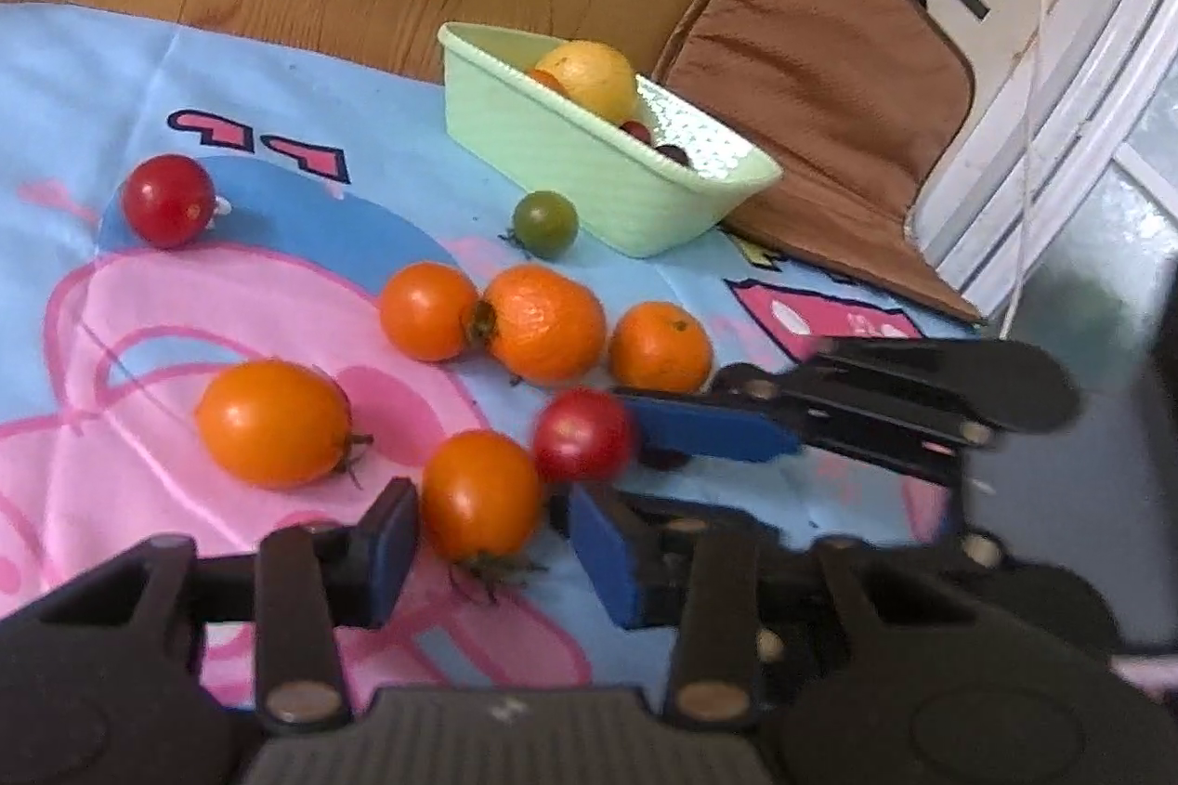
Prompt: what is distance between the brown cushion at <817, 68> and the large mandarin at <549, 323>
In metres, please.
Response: Somewhere around 0.447 m.

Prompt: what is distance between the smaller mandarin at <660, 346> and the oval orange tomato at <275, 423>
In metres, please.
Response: Somewhere around 0.134 m.

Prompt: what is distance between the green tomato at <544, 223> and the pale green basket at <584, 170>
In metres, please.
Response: Somewhere around 0.045 m.

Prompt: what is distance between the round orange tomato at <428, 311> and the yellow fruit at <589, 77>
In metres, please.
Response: Somewhere around 0.242 m.

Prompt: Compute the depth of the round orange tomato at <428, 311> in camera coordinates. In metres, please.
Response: Depth: 0.199 m.

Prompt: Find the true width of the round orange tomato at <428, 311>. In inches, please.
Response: 1.2 in, roughly.

